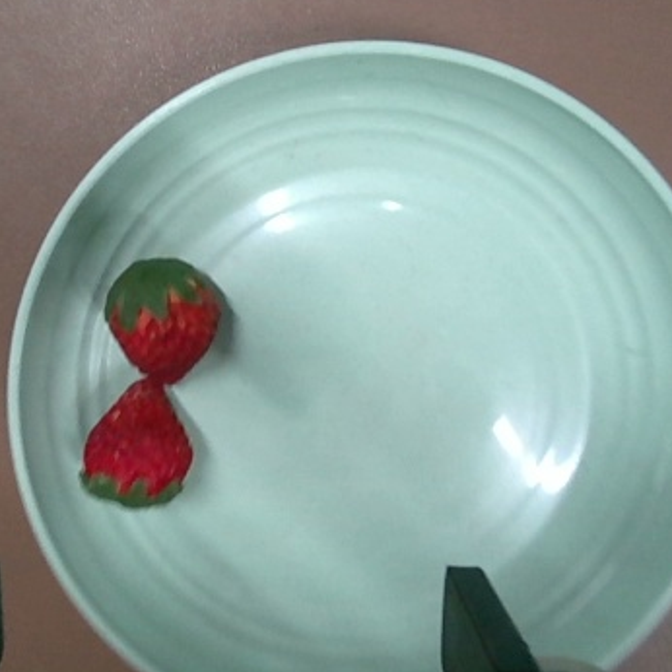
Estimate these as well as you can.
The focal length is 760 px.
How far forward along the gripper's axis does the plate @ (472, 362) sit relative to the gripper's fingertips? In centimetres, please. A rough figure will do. 6 cm
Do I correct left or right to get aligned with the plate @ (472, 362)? right
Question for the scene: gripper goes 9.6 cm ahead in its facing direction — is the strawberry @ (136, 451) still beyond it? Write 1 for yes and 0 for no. 0
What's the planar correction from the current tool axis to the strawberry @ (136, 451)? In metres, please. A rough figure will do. 0.03 m to the left; 0.02 m up
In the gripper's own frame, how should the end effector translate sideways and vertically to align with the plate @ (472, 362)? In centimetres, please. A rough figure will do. 7 cm to the right; 5 cm up
